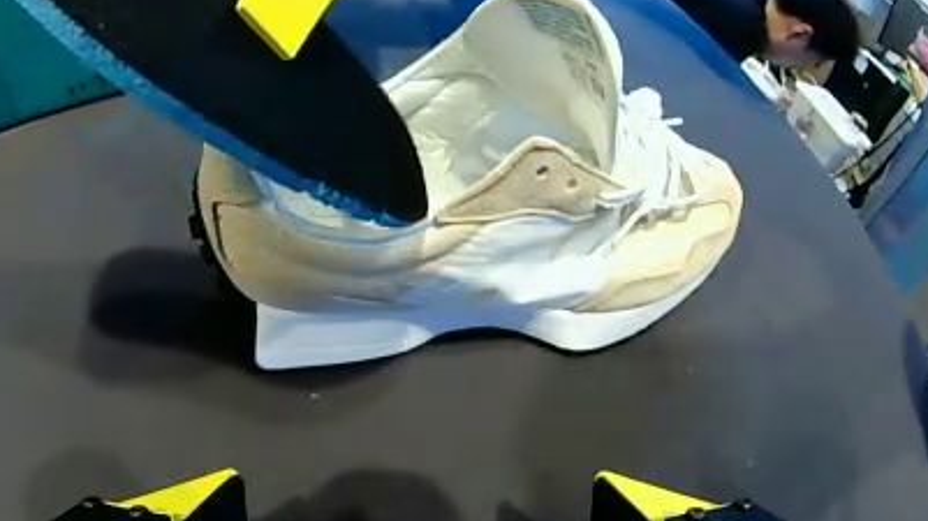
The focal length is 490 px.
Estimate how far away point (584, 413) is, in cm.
22.2
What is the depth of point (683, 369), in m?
0.24
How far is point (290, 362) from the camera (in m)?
0.22
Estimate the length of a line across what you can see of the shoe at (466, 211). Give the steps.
Real size ~ 14.1 cm
Endpoints: (395, 75), (535, 341)
Size in pixels = sqrt((535 - 395)**2 + (341 - 75)**2) = 301 px
